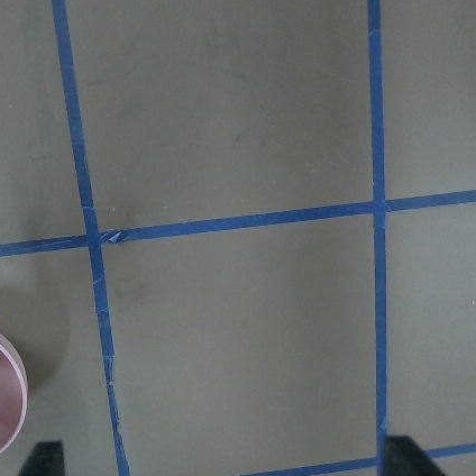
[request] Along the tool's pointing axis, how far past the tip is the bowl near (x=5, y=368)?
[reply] 0.254 m.
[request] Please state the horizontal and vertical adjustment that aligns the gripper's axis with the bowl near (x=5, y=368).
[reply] Left 0.156 m / down 0.054 m.
